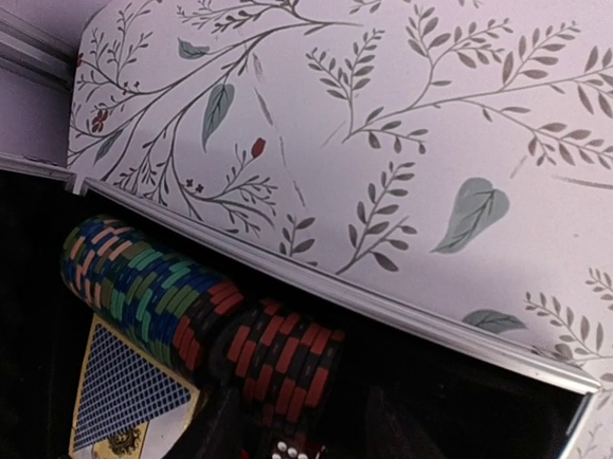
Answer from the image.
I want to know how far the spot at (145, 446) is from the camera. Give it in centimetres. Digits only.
12
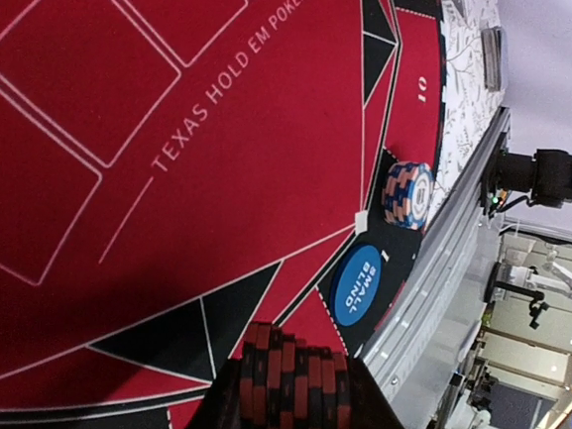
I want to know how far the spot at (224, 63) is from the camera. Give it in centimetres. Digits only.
10
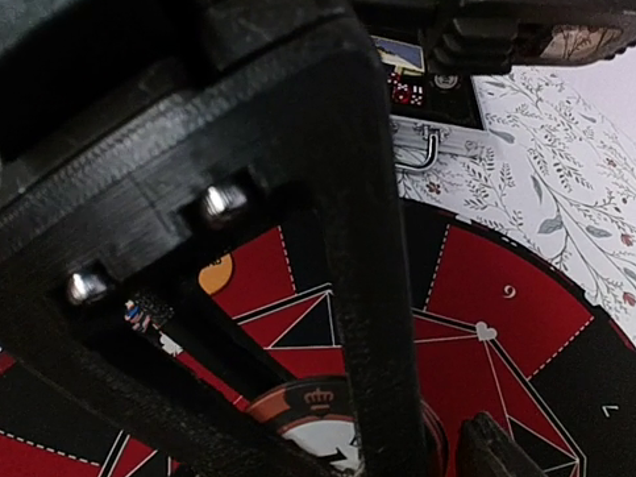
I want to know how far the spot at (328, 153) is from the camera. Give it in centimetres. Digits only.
5
